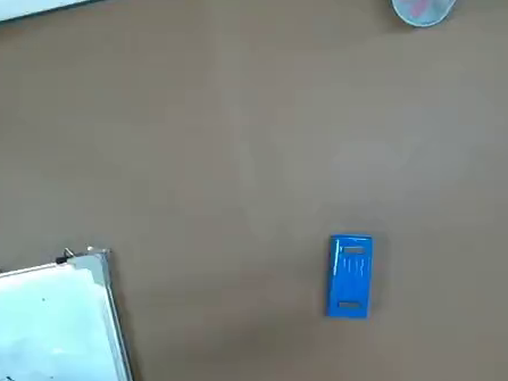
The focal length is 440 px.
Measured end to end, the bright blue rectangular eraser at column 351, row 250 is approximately 10.7 cm.
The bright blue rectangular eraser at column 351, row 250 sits 56.3 cm from the camera.
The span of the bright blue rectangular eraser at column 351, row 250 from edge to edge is 5.4 cm.
